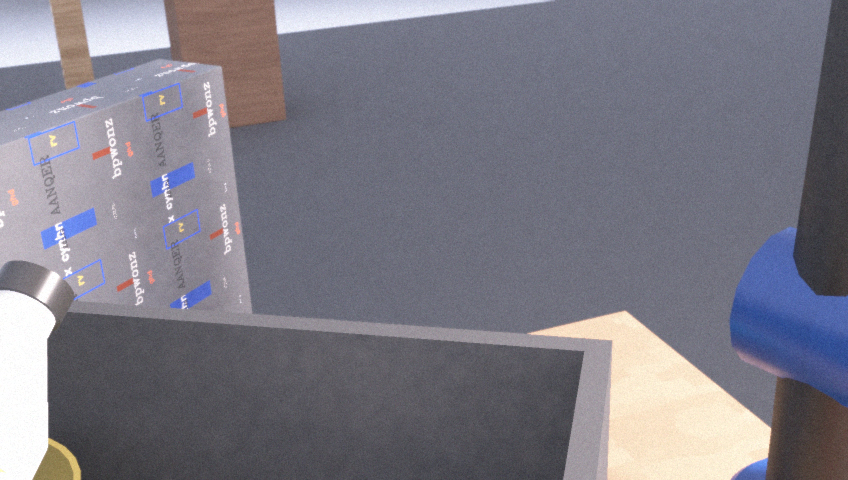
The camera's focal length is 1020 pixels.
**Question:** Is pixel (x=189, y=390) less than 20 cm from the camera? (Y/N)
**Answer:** N

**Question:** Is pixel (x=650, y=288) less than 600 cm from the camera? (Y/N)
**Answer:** Y

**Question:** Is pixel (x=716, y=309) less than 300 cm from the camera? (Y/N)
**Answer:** Y

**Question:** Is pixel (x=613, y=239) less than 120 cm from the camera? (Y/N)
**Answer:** N

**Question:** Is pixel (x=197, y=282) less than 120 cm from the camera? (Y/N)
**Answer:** Y

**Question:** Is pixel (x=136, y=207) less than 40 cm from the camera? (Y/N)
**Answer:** N

